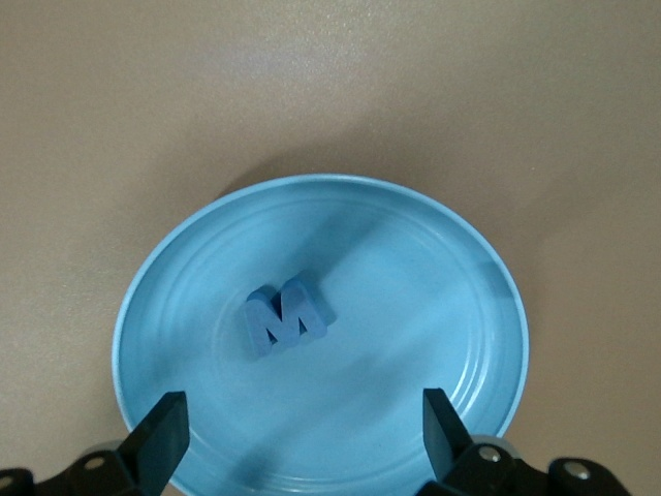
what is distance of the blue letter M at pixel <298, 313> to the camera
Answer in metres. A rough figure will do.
Approximately 0.19 meters
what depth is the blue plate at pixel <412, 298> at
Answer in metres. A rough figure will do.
Approximately 0.20 meters
